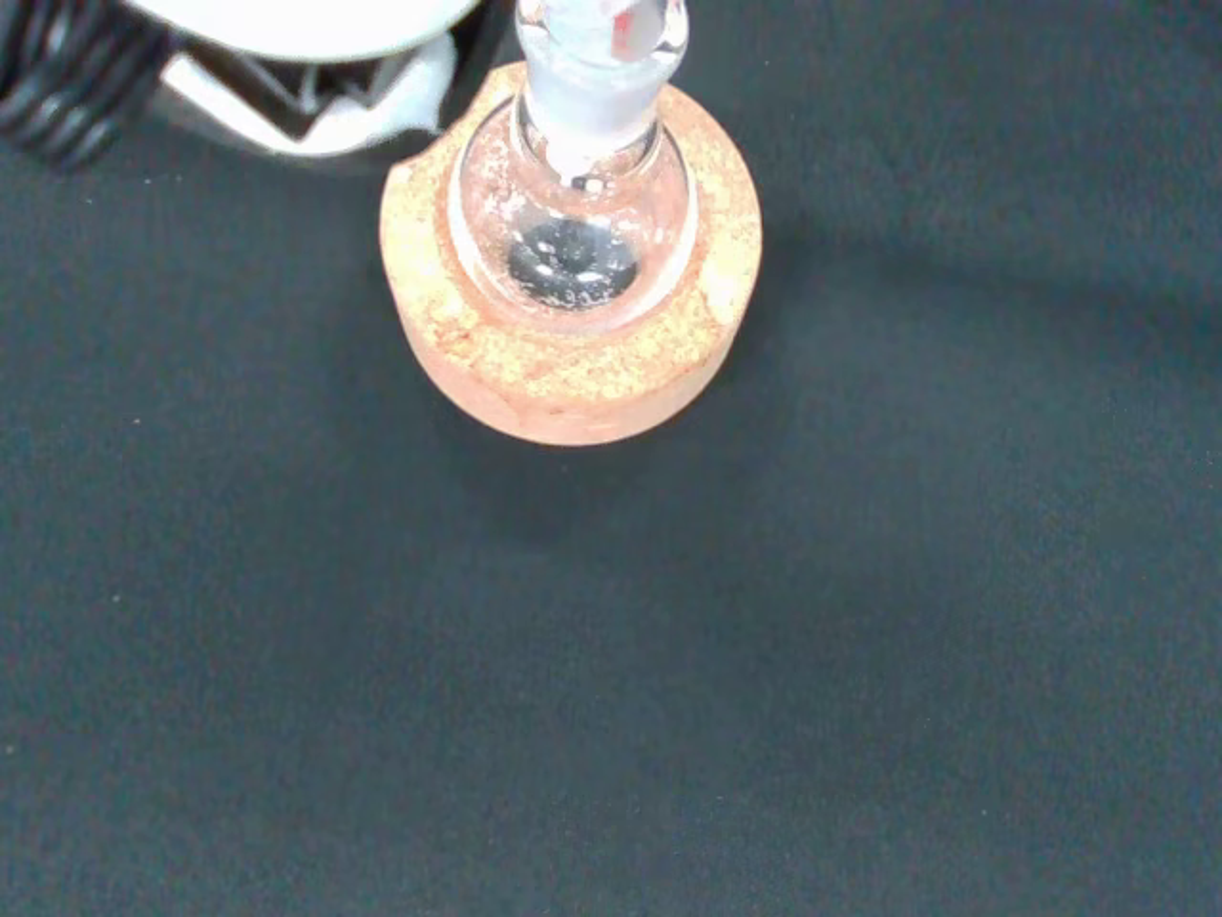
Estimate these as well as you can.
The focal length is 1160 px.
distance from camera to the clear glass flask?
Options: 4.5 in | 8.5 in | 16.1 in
8.5 in

